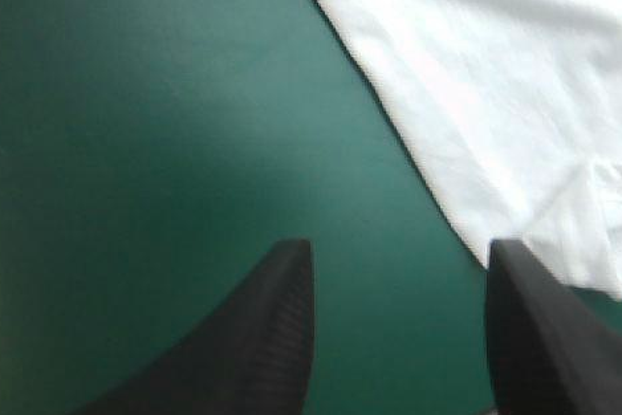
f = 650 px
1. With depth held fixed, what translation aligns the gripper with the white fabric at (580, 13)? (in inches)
3.2 in to the right and 0.3 in up should do it.
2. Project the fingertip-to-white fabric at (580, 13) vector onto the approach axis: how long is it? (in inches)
The white fabric at (580, 13) is 7.6 in ahead.
